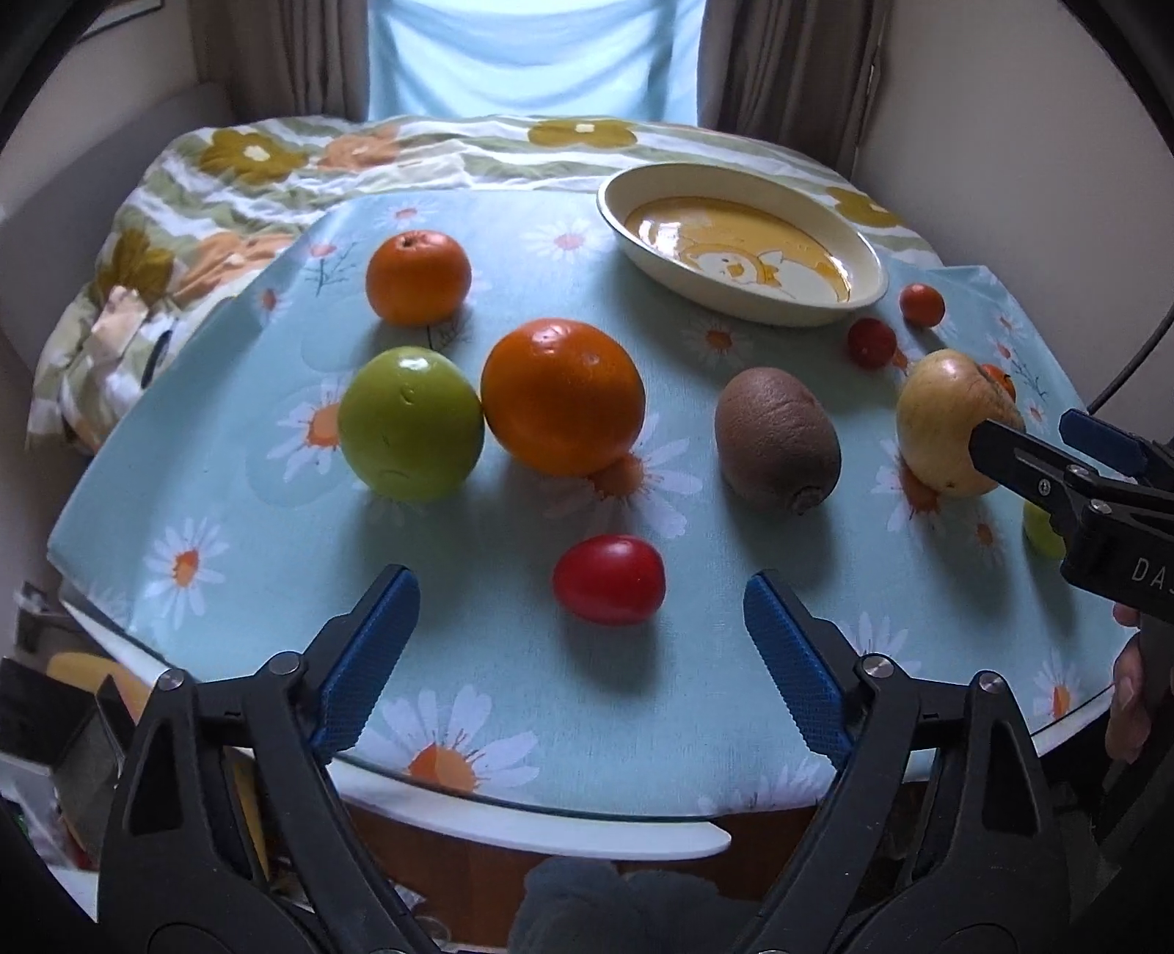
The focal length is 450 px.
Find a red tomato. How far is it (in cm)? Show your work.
Position in the image: (609, 581)
Edge pixels: (552, 580), (665, 580)
Span in pixels = 665 - 552 = 113 px
Physical span: about 3.4 cm
Depth = focal length * physical span / span in pixels = 450 * 3.4 / 113 = 13.5 cm
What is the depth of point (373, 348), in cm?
21.6
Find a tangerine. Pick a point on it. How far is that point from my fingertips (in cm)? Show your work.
Where the fingertips would meet: pixel (583, 567), depth: about 13.1 cm
Tangerine: pixel (560, 385), depth: about 14.1 cm
Forward = object depth - fingertip depth = 14.1 - 13.1 = 1.0 cm
Right of the fingertips: about -0.7 cm
Down from the fingertips: about -5.5 cm
Total distance = sqrt(forward^2 + right^2 + down^2) = sqrt(1.0^2 + (-0.7)^2 + (-5.5)^2) = 5.6 cm
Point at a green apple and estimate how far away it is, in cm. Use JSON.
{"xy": [409, 412], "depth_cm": 13.3}
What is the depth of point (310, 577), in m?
0.145
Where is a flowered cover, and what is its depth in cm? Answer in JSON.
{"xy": [221, 525], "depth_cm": 15.2}
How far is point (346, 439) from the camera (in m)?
0.137
